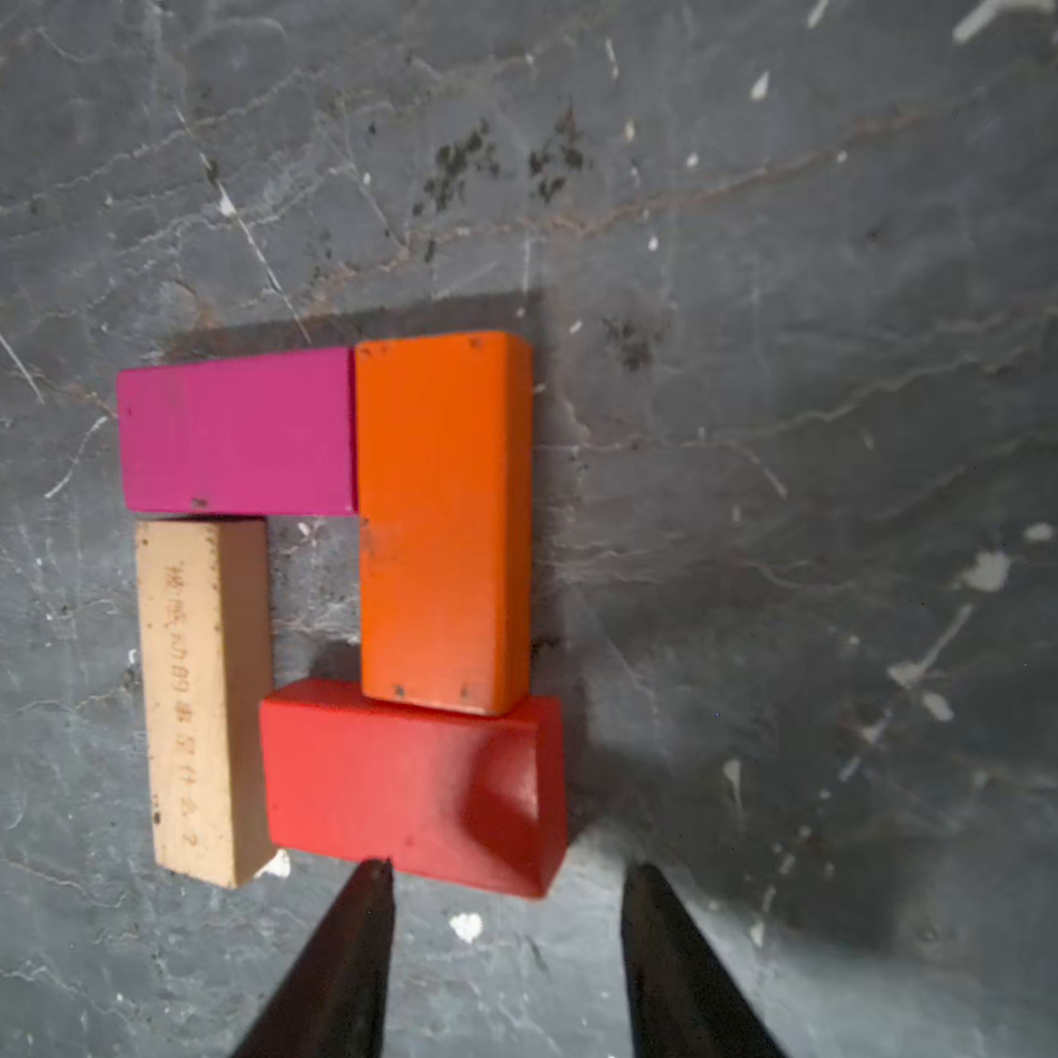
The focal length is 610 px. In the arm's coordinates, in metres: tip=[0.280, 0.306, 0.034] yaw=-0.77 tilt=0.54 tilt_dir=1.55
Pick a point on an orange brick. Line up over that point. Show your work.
Orange brick: at (441, 390)
Where the gripper would land: (538, 860)
Error right in the image ≈ -0.018 m
Error up in the image ≈ 0.073 m
Image right, in the arm's axes = (cos(yaw), sin(yaw)) = (cos(-0.77), sin(-0.77)) = (0.718, -0.696)
Image up, in the arm's axes = (-sin(yaw), cos(yaw)) = (0.696, 0.718)
Move = error right × image right + error up × image up = -0.018 × (0.718, -0.696) + 0.073 × (0.696, 0.718) = (0.038, 0.065) m
Target = tip + move = (0.280, 0.306) + (0.038, 0.065) = (0.318, 0.371) m
Distance to move = √(0.038² + 0.065²) = 0.075 m
Lined up before moving (within 0.02 m)? 0.075 ≥ 0.02, so no
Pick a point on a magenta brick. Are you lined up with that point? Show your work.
Magenta brick: at (235, 432)
Where the gripper would land: (538, 860)
Error right in the image ≈ -0.063 m
Error up in the image ≈ 0.068 m
Image right, in the arm's axes = (cos(yaw), sin(yaw)) = (cos(-0.77), sin(-0.77)) = (0.718, -0.696)
Image up, in the arm's axes = (-sin(yaw), cos(yaw)) = (0.696, 0.718)
Move = error right × image right + error up × image up = -0.063 × (0.718, -0.696) + 0.068 × (0.696, 0.718) = (0.002, 0.093) m
Target = tip + move = (0.280, 0.306) + (0.002, 0.093) = (0.282, 0.399) m
Distance to move = √(0.002² + 0.093²) = 0.093 m
Lined up (within 0.02 m)? 0.093 ≥ 0.02, so no
